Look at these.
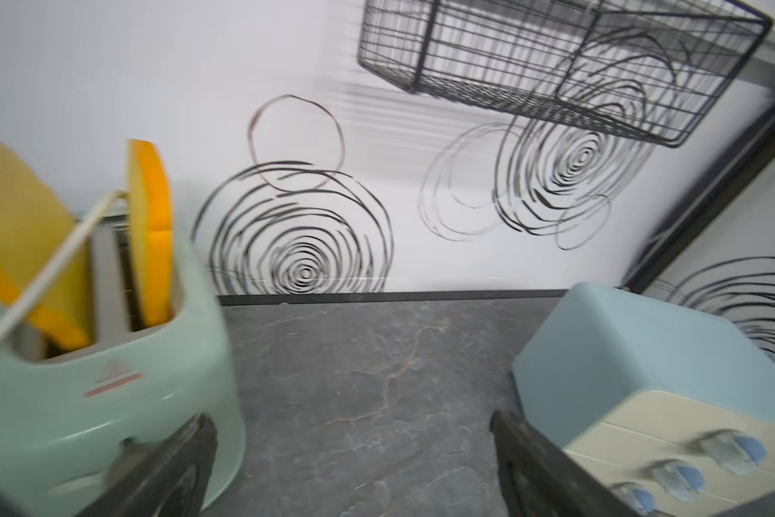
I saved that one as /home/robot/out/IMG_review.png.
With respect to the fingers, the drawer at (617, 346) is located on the right.
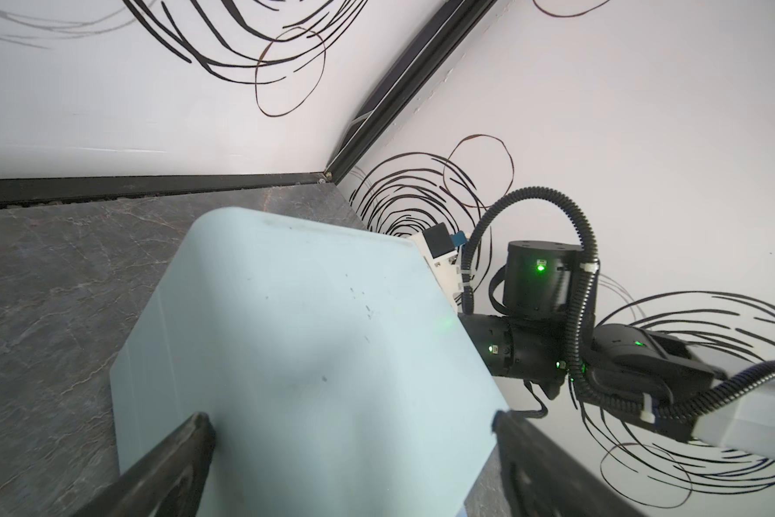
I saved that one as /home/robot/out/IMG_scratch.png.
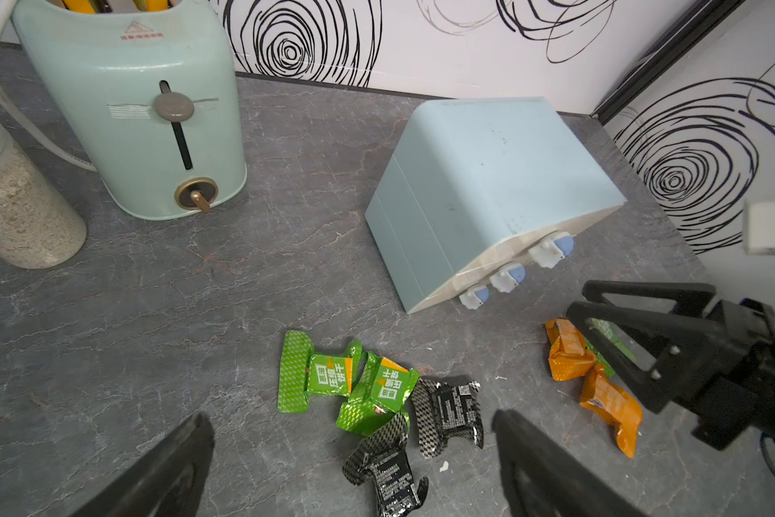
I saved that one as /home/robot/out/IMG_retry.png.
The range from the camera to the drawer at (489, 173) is 22.8 cm.
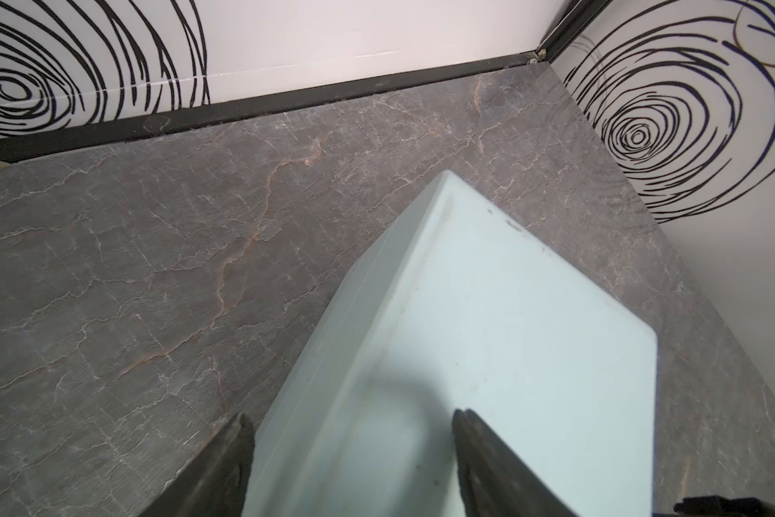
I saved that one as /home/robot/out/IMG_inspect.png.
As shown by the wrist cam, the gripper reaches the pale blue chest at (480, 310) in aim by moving up.
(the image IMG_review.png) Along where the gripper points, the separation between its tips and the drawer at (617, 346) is 13.9 cm.
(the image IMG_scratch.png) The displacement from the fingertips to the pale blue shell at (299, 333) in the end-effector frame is 1.9 cm left, 1.9 cm up and 1.8 cm forward.
